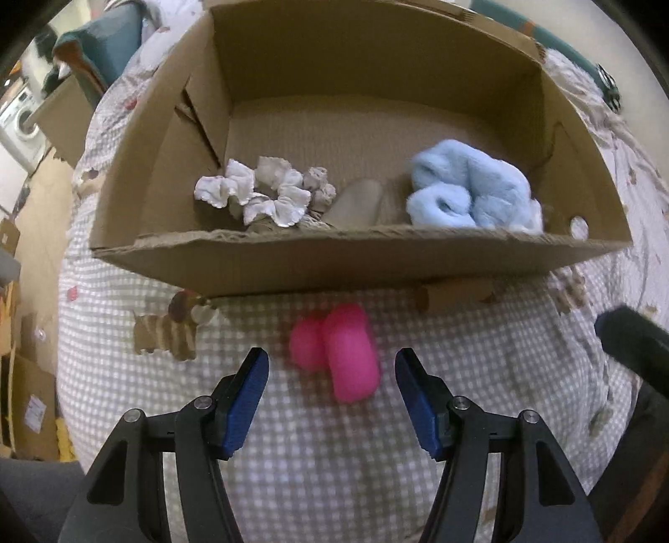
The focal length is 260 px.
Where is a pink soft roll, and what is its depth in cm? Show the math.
Pixel: (349, 346)
Opposite edges: (327, 357), (374, 347)
Apparent size = sqrt((374 - 327)**2 + (357 - 347)**2) = 48 px
Real size ~ 2.2 cm
Distance from the camera = focal length * real size / apparent size = 260 * 2.2 / 48 = 11.9 cm
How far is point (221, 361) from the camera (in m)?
0.131
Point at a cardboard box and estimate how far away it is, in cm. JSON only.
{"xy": [349, 87], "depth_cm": 18.0}
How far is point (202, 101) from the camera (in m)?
0.115
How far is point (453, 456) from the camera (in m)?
0.052
